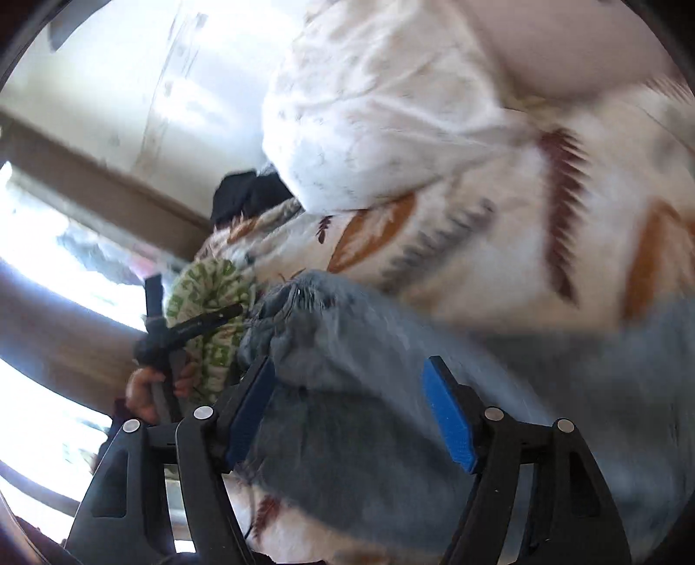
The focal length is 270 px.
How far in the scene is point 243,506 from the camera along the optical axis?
31.3 centimetres

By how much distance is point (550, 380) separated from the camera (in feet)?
0.492

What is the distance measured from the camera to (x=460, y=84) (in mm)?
210

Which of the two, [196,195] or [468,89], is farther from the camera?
[196,195]

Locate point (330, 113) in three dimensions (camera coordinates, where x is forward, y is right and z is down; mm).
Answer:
(304, -20, -239)

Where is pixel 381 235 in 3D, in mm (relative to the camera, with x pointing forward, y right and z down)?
(356, 49, -74)

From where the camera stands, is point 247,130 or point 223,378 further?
point 247,130

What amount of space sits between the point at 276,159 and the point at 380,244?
0.869 feet

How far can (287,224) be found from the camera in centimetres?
52.8

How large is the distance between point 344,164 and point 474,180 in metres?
0.173

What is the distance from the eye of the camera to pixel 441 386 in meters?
0.095

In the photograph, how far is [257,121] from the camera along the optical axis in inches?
27.09

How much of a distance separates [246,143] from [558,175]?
0.913m

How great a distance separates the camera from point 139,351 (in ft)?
0.882

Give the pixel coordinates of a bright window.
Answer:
(39, 270)

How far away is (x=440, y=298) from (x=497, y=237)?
86mm

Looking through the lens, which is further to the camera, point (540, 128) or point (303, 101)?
point (303, 101)

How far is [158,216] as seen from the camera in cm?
91.1
